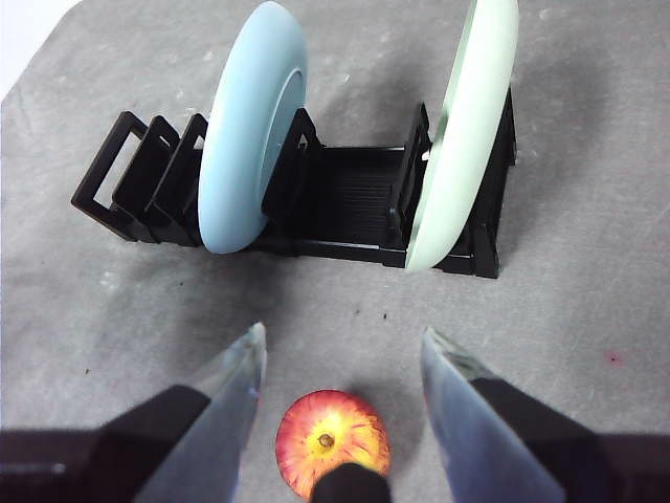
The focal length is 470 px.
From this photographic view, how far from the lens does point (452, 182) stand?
9.26 inches

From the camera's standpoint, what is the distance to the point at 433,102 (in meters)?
0.47

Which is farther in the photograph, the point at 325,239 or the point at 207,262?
the point at 207,262

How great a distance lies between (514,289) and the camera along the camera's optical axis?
0.35 metres

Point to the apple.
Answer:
(331, 457)

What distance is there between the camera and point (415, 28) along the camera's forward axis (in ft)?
1.73

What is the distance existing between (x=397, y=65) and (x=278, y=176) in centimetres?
21.4

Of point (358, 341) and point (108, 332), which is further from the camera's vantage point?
point (108, 332)

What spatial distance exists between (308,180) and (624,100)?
10.95 inches

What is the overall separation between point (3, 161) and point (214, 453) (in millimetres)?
811

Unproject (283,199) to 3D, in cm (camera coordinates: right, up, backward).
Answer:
(-5.2, 4.4, -41.0)

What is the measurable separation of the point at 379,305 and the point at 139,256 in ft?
0.93

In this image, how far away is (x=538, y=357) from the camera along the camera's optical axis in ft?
1.06

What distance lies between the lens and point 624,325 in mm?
314

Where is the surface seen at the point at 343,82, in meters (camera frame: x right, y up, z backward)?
(0.001, 0.188, -0.528)

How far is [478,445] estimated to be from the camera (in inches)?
3.61

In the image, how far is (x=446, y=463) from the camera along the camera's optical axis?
0.11 meters

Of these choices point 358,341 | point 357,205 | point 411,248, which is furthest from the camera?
point 357,205
